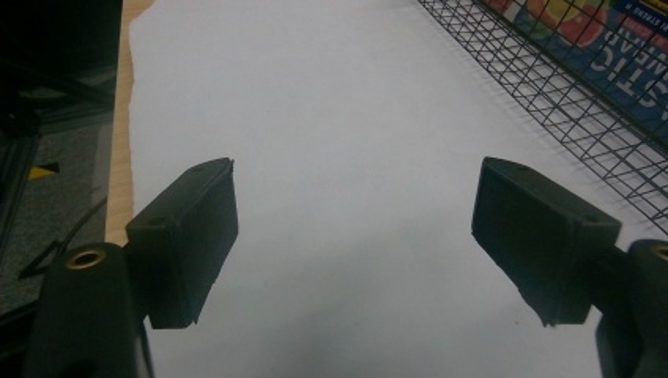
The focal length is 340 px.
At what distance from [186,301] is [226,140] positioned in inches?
4.91

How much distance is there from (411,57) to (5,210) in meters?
1.222

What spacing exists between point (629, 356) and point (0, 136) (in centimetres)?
158.5

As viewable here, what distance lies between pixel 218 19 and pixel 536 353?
29.1cm

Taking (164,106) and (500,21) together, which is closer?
(164,106)

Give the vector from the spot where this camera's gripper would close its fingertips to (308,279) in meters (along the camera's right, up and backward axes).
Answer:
(-0.015, -0.041, -0.030)

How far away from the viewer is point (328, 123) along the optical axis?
0.194 meters

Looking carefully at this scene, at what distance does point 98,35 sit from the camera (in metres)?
1.239

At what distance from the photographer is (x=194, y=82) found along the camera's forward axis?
8.54 inches

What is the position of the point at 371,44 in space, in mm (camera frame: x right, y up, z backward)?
(26, 104, -245)

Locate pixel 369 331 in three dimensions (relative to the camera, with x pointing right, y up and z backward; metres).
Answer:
(0.013, -0.052, -0.125)

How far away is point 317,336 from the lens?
0.406 feet

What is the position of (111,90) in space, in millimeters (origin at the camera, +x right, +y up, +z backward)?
(-806, 356, -1225)

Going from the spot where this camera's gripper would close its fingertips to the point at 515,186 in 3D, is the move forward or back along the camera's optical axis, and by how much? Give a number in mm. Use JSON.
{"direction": "back", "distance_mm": 22}

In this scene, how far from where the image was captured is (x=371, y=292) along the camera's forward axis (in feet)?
0.441

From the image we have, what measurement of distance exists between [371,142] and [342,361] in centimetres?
10.9

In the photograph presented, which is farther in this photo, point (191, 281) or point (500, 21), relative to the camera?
point (500, 21)

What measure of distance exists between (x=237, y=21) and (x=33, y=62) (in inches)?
52.17

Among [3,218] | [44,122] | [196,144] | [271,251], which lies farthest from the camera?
[44,122]

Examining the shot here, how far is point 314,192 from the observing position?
6.45 inches

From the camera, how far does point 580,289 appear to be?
7.5cm

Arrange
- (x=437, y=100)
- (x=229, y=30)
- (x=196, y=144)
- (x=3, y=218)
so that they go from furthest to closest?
(x=3, y=218)
(x=229, y=30)
(x=437, y=100)
(x=196, y=144)

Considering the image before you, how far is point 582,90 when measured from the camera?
8.41 inches

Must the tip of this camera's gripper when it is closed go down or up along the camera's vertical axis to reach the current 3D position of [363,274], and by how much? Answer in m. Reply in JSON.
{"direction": "down", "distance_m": 0.039}

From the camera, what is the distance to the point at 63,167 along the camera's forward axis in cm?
108.0

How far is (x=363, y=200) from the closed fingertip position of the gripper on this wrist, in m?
0.055

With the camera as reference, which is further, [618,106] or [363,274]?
[618,106]
